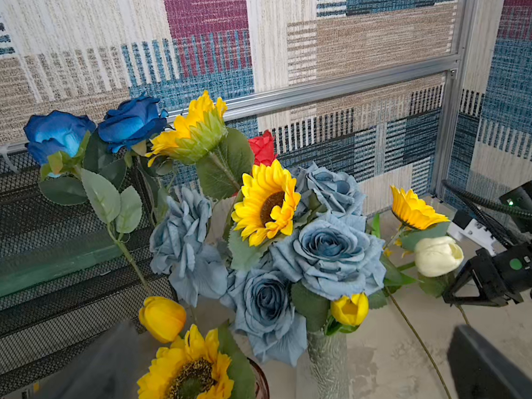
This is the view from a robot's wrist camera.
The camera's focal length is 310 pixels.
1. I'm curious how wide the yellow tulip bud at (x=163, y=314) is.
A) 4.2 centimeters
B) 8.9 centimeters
A
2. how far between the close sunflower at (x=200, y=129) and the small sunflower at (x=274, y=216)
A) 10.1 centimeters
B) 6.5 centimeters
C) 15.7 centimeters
A
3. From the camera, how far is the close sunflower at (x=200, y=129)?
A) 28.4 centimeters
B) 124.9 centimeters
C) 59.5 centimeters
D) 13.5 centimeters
A
